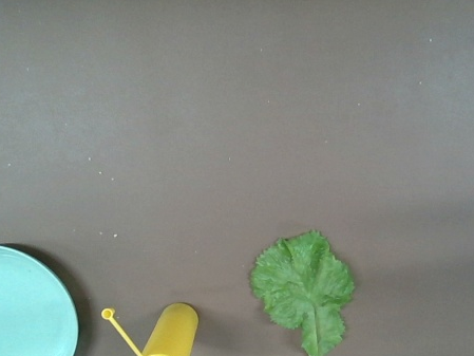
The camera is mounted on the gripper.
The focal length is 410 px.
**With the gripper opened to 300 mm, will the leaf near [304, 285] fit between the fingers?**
Yep.

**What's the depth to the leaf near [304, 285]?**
About 499 mm.

